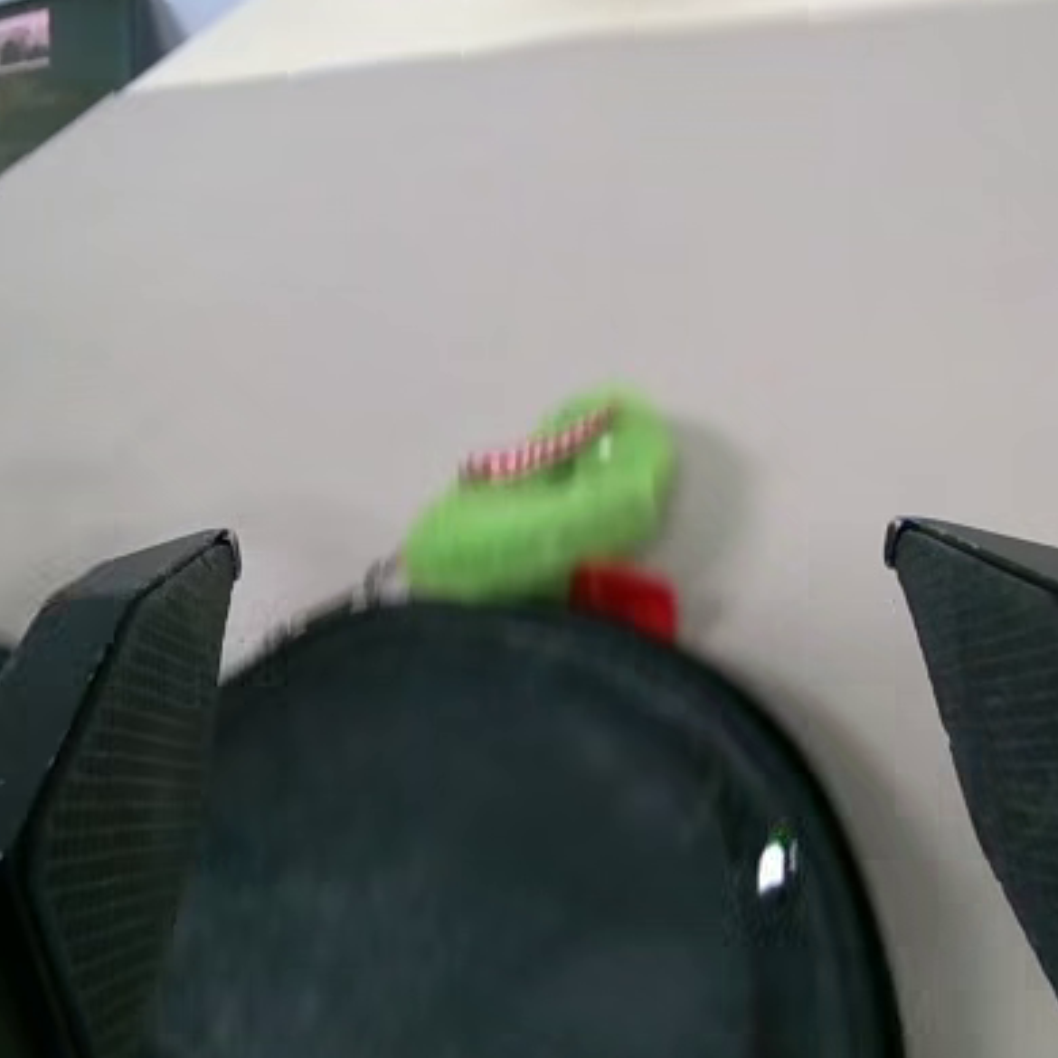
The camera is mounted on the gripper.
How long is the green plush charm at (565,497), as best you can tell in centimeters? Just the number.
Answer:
7.1
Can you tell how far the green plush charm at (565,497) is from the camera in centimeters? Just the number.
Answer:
24.7
